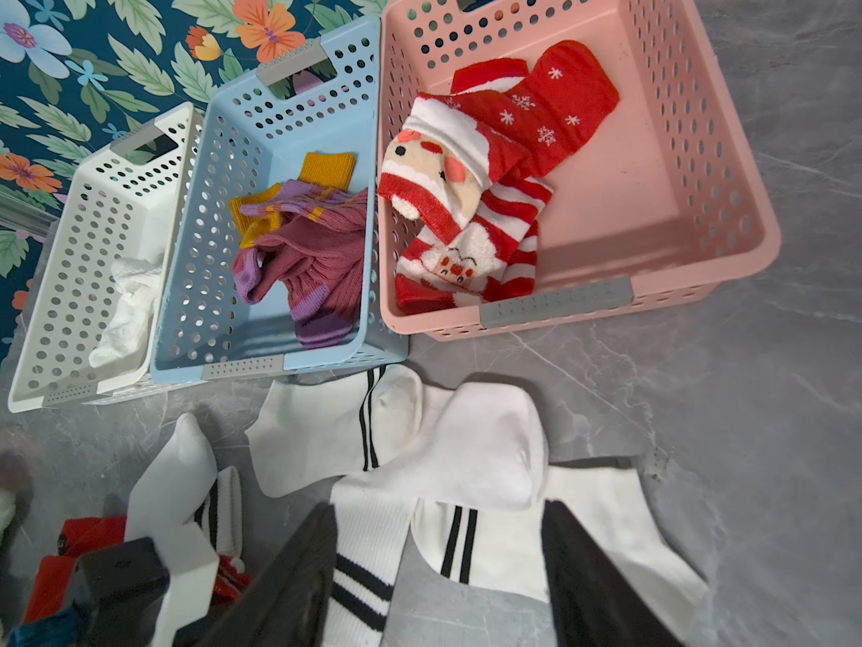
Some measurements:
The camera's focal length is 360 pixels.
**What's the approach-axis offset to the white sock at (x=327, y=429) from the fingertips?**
approximately 179 millimeters

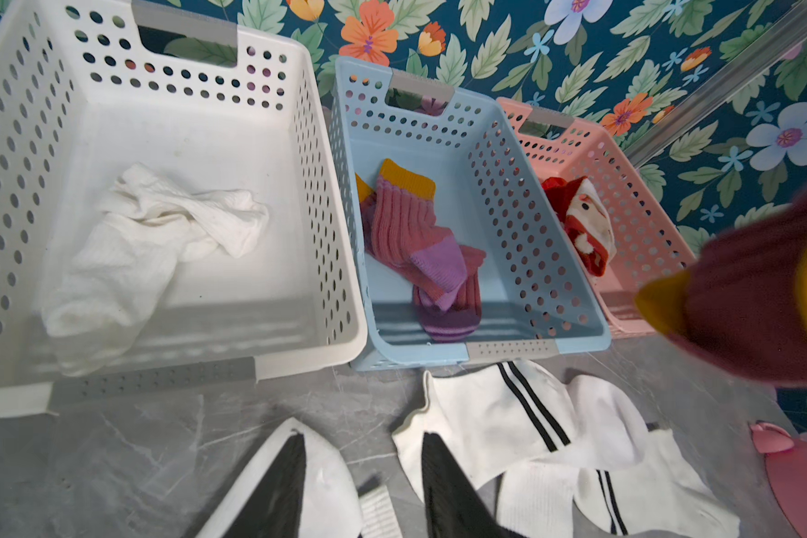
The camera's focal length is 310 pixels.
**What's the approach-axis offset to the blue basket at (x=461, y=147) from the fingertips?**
approximately 384 millimeters

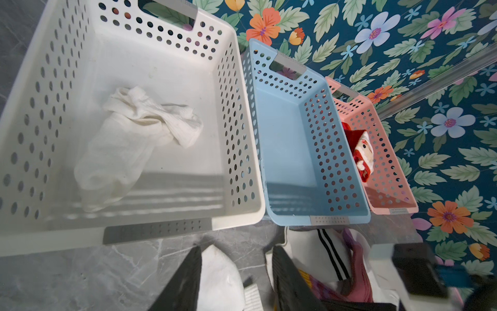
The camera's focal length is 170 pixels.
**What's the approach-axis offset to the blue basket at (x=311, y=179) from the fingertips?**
approximately 248 millimeters

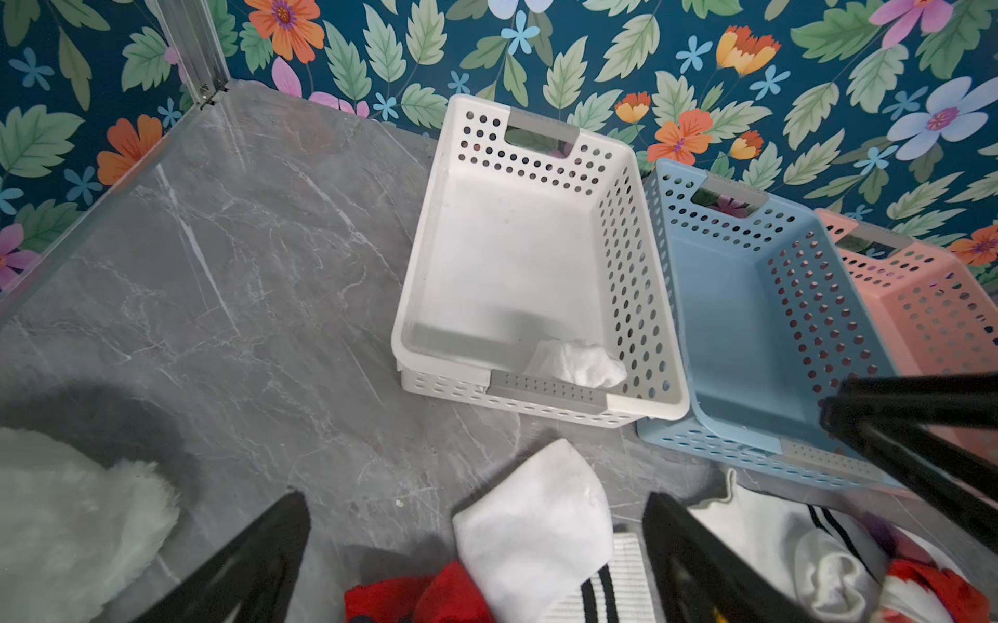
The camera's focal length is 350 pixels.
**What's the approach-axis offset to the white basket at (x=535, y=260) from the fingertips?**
approximately 302 millimeters

